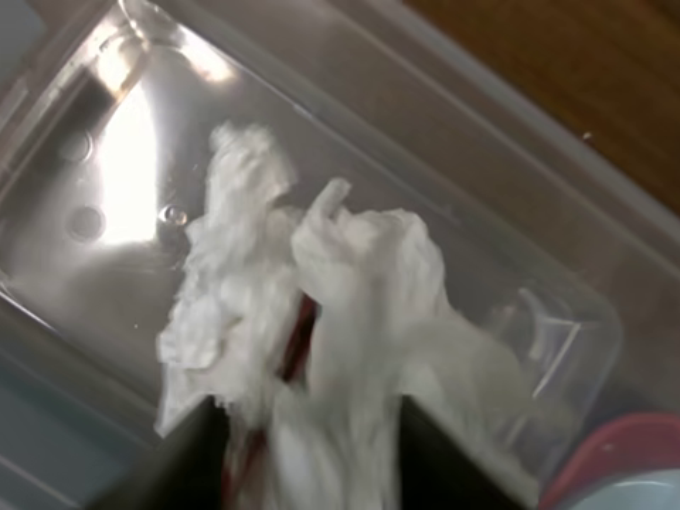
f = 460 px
For the point at x=536, y=81 versus the point at x=12, y=410, the deeper object is the point at x=536, y=81.
The point at x=131, y=408 and the point at x=12, y=410 are 5.8 centimetres apart.
Between the point at x=131, y=408 and the point at x=679, y=316, the greater distance from the camera belongs to the point at x=679, y=316.
The distance from the point at x=679, y=316 to the point at x=199, y=479 is 29.5 centimetres.
The point at x=199, y=479 has a depth from the camera of 7.1 centimetres.
The point at x=318, y=143 and the point at x=91, y=234 sit about 12.3 centimetres from each other.
The range from the camera to the point at x=91, y=234 is 22.1 centimetres.
The scene depth at the point at x=318, y=143 is 23.7 centimetres.
